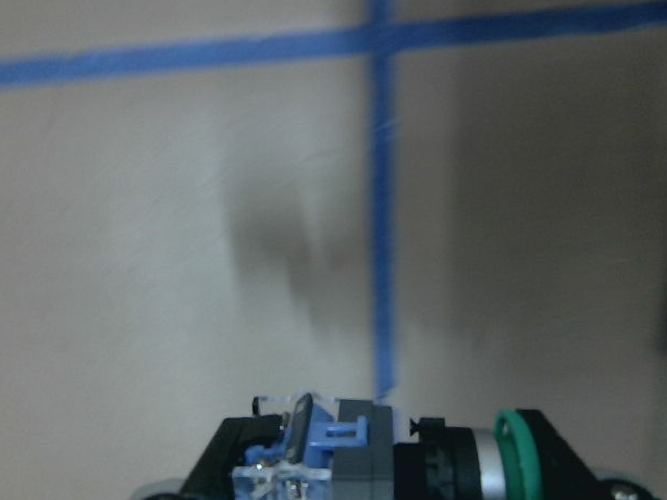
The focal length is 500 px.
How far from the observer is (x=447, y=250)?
227 mm

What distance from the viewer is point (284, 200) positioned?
0.222 meters

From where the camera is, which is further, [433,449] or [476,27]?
[476,27]

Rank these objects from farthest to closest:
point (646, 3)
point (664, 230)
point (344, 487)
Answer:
point (664, 230) > point (646, 3) > point (344, 487)

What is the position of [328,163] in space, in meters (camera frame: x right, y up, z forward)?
(-0.002, 0.037, 0.217)

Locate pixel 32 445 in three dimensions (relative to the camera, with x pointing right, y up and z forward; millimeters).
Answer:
(-152, -98, 255)

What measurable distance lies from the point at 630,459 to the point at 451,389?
0.333 ft

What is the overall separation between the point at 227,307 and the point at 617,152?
0.184 metres

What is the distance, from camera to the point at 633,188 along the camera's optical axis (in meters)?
0.217

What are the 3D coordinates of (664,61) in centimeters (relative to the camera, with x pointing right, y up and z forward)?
(13.4, 7.7, 20.3)

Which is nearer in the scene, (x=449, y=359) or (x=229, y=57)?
(x=229, y=57)

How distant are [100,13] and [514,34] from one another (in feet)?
0.546

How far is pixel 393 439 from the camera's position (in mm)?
127

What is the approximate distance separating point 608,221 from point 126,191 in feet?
0.696

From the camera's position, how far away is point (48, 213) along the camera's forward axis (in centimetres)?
22.4

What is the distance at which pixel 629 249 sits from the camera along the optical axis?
0.224 meters

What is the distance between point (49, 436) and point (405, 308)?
18.9cm

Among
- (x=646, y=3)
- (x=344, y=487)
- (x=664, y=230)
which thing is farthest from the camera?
(x=664, y=230)

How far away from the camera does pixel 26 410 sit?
9.83 inches

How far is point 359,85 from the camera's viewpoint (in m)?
0.209

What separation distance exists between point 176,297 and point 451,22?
168 mm

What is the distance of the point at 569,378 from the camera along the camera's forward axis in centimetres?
24.3
